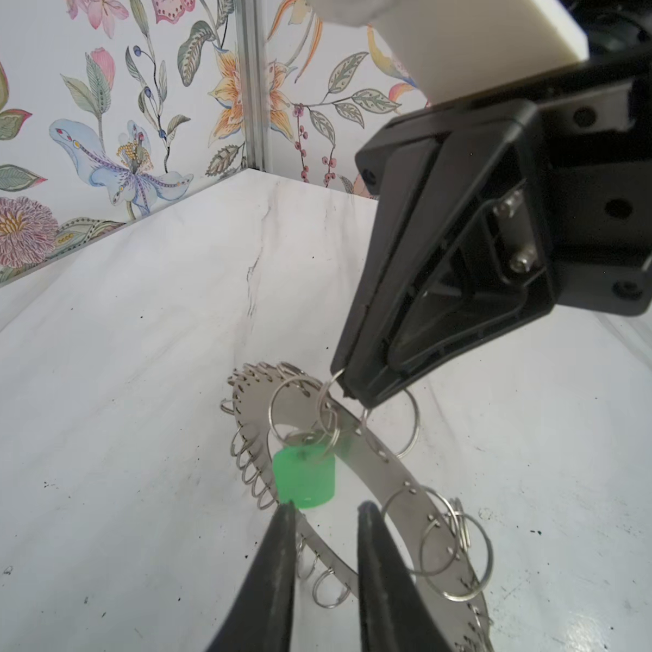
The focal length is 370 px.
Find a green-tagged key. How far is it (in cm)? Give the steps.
Location: (303, 476)
Endpoints: (275, 480), (335, 473)
Size in the image = sqrt((335 - 275)**2 + (480 - 473)**2) = 60 px
Actual size ~ 2.1 cm
Depth = focal length * actual size / size in the image = 370 * 2.1 / 60 = 12.9 cm
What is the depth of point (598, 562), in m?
0.232
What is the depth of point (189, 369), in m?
0.336
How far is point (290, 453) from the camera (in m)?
0.124
